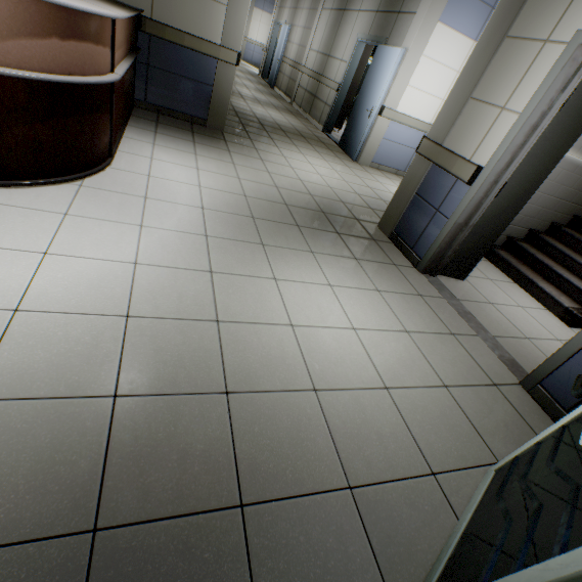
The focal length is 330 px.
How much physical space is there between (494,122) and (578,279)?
8.25 feet

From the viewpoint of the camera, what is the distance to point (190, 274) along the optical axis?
2255mm

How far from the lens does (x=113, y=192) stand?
108 inches

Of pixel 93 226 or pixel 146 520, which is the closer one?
pixel 146 520

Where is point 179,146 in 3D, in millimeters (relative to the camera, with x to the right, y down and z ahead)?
(-1446, -1870, 4167)

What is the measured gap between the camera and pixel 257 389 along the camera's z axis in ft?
5.64

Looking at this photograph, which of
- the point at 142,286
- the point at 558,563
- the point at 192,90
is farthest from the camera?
the point at 192,90

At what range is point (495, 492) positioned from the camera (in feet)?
4.90

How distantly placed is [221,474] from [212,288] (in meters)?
1.19

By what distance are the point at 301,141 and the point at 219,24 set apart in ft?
8.86

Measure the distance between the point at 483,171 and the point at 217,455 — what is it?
3.13m

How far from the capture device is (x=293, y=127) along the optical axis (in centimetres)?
781

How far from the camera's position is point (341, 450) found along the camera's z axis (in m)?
1.61

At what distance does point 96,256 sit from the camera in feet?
6.82

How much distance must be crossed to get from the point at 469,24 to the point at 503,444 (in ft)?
23.3

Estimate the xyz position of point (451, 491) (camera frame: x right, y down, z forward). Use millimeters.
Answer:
(788, 984, 1649)

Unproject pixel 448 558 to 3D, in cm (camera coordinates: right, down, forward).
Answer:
(61, 104, 131)

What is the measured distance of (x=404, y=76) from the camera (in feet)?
19.9

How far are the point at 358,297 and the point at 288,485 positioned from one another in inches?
65.9

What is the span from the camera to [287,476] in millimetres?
1430

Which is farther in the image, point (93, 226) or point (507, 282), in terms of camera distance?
point (507, 282)

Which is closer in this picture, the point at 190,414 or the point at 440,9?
the point at 190,414

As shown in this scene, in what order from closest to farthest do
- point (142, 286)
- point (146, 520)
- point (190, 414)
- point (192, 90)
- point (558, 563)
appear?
point (558, 563) → point (146, 520) → point (190, 414) → point (142, 286) → point (192, 90)
